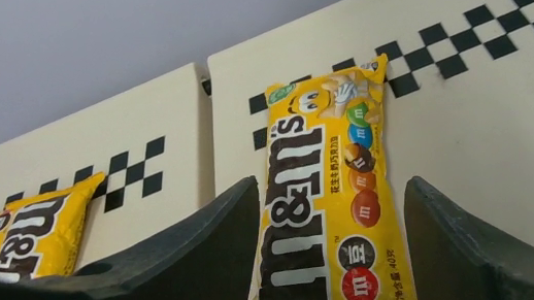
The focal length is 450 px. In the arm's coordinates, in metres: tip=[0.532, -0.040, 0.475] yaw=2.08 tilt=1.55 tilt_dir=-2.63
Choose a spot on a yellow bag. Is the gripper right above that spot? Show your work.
Yellow bag: pixel (330, 220)
Going straight down, the gripper lands at: (343, 205)
Offset right in the image ≈ -0.005 m
Offset up in the image ≈ -0.004 m
Image right, in the arm's axes = (cos(yaw), sin(yaw)) = (cos(2.08), sin(2.08)) = (-0.487, 0.873)
Image up, in the arm's axes = (-sin(yaw), cos(yaw)) = (-0.873, -0.487)
Move = offset right × image right + offset up × image up = -0.005 × (-0.487, 0.873) + (-0.004) × (-0.873, -0.487) = (0.006, -0.002) m
Target = tip + move = (0.532, -0.040) + (0.006, -0.002) = (0.538, -0.042) m
Length of the move = √(0.006² + (-0.002)²) = 0.006 m
Lined up (within 0.02 m)? 0.006 < 0.02, so yes
